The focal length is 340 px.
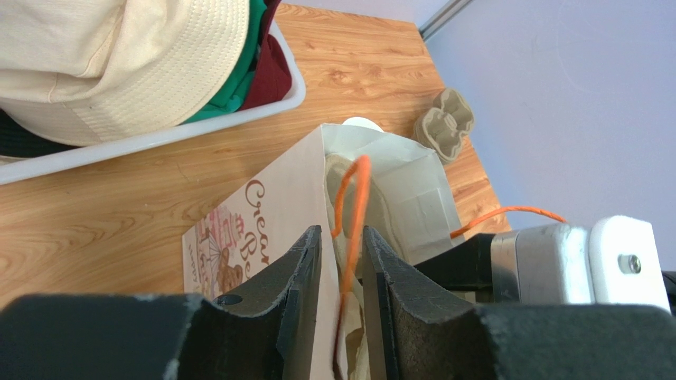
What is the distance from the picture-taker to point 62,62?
0.231 m

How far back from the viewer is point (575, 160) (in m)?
0.751

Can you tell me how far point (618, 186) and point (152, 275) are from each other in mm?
854

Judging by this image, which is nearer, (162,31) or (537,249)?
(537,249)

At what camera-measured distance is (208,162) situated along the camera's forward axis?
1.436 feet

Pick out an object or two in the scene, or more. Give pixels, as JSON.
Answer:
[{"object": "orange handle", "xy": [360, 191]}]

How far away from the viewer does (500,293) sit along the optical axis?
4.12 inches

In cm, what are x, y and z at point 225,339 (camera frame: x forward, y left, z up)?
(3.8, 1.3, -1.6)

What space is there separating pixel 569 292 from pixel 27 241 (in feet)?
1.352

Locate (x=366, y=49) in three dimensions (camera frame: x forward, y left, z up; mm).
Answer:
(728, -51, 306)

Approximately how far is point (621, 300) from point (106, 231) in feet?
1.340

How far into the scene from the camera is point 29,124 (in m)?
0.299

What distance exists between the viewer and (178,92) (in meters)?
0.315

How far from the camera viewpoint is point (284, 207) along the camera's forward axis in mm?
220

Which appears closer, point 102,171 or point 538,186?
point 102,171

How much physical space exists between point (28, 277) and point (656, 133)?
38.04 inches

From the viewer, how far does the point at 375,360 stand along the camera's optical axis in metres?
0.085

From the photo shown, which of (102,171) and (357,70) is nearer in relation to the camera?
(102,171)
